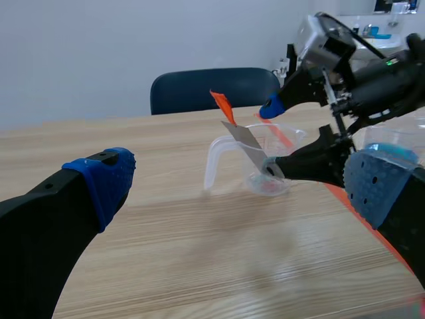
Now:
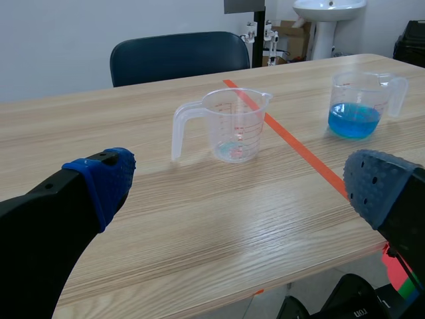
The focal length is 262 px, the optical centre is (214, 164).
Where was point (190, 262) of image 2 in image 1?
[219, 292]
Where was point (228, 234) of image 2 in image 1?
[257, 267]
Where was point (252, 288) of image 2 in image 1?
out of view
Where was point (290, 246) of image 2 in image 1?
[321, 286]
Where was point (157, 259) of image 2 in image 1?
[186, 286]
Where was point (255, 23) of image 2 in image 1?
[288, 59]
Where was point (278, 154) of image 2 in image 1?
[310, 190]
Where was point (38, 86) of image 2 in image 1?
[83, 110]
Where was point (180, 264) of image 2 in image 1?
[209, 293]
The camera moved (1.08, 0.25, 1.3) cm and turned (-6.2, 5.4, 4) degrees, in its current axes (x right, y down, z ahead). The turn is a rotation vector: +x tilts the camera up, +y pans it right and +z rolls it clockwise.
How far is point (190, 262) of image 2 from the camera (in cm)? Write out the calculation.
Same point in image 1: (219, 292)
Lens distortion: small
Corrected for the turn = (219, 292) rotated by (6.2, -5.4, -4) degrees = (202, 259)
Parallax in x = 202 - 190 = 12 px
Pixels from centre = 202 - 214 = -12 px
Depth = (focal length * move right - pixels from centre * move ahead) / parallax = (262 * 1.08 - (-12) * 1.3) / 12 = (282.96 - (-15.6)) / 12 = 298.56 / 12 = 24.9 cm
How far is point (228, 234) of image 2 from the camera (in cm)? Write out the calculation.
Same point in image 1: (257, 267)
Lens distortion: small
Corrected for the turn = (257, 267) rotated by (6.2, -5.4, -4) degrees = (237, 232)
Parallax in x = 237 - 228 = 9 px, too small to triangulate
Depth by eye: about 28.3 cm
